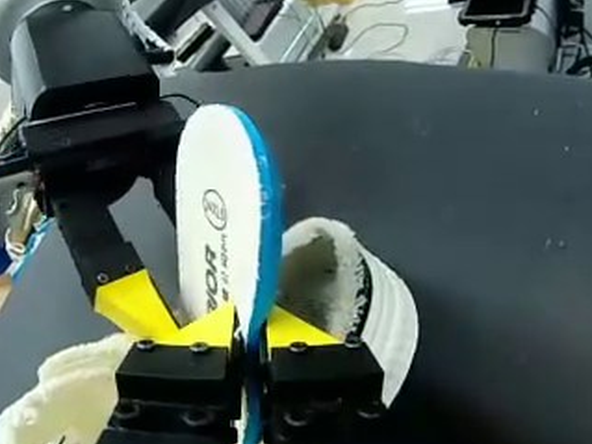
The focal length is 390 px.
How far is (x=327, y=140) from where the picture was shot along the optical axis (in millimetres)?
261

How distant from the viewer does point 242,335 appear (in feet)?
0.348

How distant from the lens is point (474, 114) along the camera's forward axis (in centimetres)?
20.0

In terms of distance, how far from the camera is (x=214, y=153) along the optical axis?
0.114 m

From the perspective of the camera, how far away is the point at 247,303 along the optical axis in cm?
10.5

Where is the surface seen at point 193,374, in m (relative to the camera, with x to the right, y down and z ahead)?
(-0.021, 0.033, 0.077)

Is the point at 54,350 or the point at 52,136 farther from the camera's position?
the point at 54,350

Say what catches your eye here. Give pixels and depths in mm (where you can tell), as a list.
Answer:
- white insole (216, 212): 116 mm
- shoe (351, 288)

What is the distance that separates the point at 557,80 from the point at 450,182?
89 millimetres

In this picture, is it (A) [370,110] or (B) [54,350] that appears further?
(B) [54,350]

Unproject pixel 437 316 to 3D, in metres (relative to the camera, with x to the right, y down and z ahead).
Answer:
(0.062, 0.043, 0.162)

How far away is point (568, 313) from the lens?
12.7 cm

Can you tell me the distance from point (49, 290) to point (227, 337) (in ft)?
1.397

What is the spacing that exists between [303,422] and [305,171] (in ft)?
0.659

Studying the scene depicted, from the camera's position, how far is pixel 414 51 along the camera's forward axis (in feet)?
4.698

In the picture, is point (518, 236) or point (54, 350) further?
point (54, 350)

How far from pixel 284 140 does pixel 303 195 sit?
6.2cm

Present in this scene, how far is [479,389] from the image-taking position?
0.135 m
